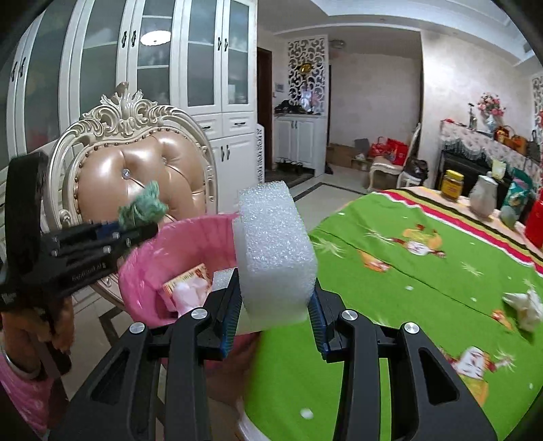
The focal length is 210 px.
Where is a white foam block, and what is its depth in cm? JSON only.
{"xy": [276, 257], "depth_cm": 8.6}
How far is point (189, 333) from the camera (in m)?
0.06
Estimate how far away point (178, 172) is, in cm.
50.0
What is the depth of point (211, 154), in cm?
65.0
